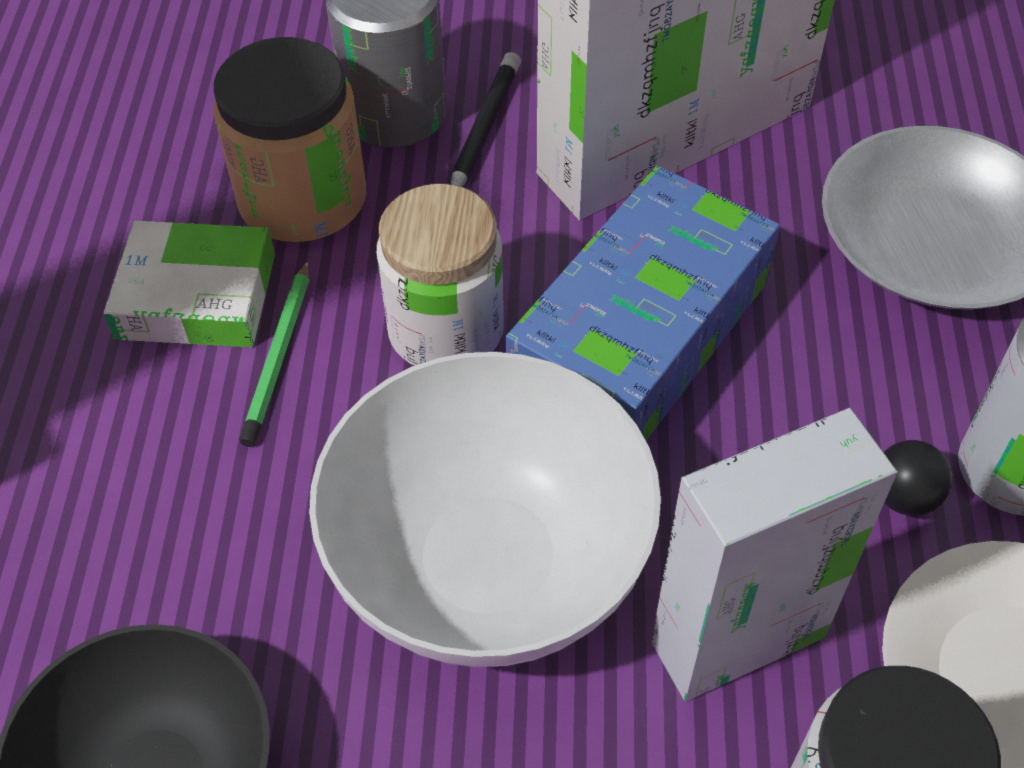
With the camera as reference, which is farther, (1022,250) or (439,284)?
(1022,250)

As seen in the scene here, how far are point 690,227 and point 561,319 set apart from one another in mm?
107

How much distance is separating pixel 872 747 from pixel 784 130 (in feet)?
1.689

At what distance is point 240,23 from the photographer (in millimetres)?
1013

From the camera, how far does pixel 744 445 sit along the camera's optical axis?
0.790m

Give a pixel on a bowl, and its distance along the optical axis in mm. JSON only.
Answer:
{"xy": [485, 508], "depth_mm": 762}

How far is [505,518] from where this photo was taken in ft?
2.488

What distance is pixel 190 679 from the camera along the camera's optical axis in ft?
2.265

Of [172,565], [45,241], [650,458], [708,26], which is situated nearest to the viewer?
[650,458]

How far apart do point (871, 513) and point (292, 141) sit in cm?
41.7

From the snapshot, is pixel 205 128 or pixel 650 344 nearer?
pixel 650 344

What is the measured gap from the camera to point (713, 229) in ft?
2.663

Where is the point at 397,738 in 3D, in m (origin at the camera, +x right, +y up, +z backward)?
(-0.059, -0.184, -0.689)

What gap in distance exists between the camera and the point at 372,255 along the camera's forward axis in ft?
2.881

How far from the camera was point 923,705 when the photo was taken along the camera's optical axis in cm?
55.9

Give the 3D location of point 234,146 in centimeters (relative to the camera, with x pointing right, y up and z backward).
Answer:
(-17.1, 14.7, -81.9)

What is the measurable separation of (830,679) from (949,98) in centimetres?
46.7

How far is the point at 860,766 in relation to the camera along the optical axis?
0.544 metres

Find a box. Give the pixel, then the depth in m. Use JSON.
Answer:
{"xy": [191, 284], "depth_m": 0.829}
